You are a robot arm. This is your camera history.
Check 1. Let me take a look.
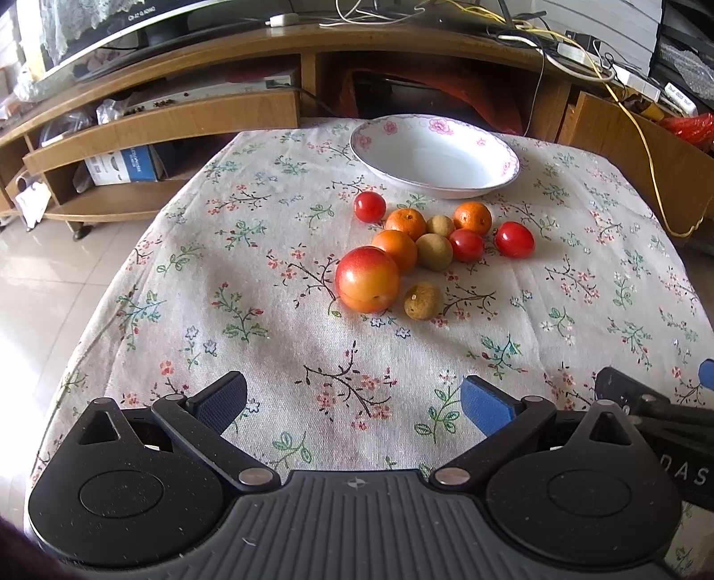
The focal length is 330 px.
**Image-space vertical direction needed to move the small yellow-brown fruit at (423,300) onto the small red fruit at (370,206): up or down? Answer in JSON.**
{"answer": "up"}

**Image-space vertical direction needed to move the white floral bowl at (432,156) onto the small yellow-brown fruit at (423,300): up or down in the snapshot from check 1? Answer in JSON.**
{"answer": "down"}

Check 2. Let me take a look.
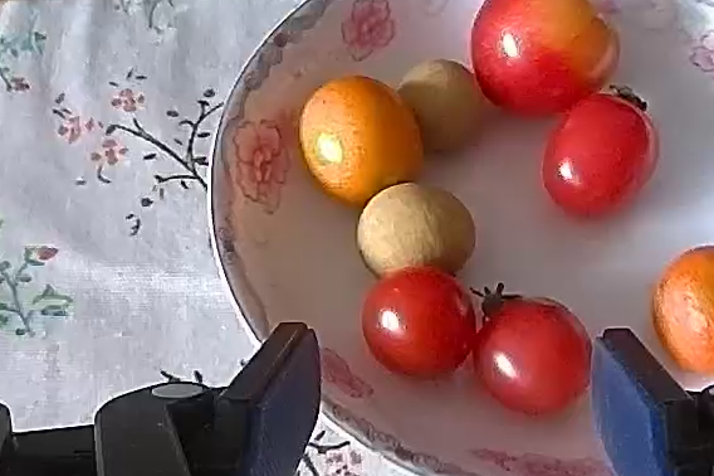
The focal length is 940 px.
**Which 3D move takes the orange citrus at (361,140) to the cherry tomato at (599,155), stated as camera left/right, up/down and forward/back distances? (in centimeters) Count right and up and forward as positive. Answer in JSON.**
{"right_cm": 6.4, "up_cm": -0.4, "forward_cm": 1.0}

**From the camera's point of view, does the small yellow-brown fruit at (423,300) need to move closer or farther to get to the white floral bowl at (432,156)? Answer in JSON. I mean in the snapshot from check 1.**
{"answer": "farther"}

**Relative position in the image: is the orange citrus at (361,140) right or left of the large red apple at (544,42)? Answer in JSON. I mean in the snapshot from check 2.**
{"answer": "left"}

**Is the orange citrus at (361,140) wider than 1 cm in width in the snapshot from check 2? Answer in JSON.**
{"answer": true}

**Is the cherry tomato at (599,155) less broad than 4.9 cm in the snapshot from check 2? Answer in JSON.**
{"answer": true}

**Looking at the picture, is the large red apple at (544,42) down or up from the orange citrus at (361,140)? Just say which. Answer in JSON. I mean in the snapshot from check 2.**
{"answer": "up"}

